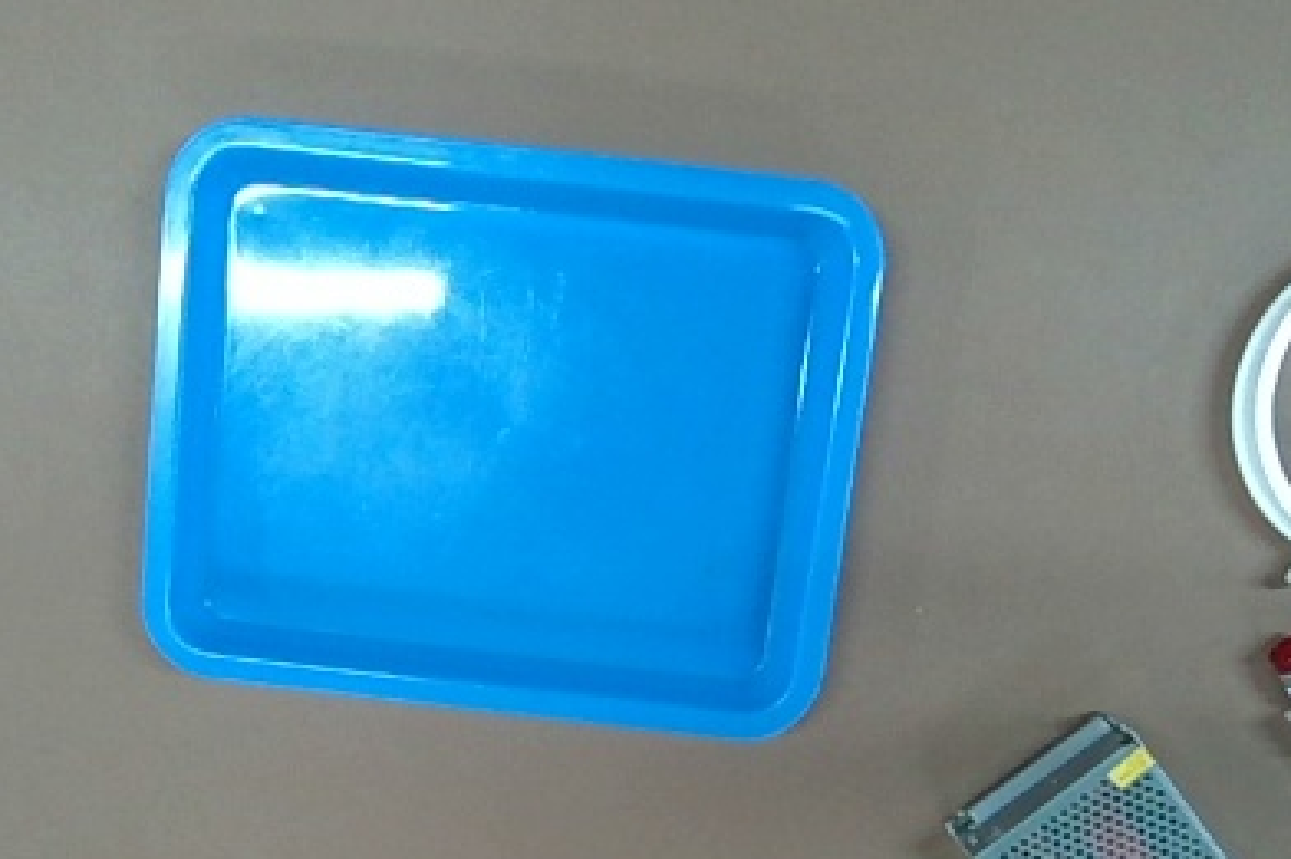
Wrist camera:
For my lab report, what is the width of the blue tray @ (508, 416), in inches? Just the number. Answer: 13.1
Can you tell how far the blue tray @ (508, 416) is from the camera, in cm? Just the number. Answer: 62.9
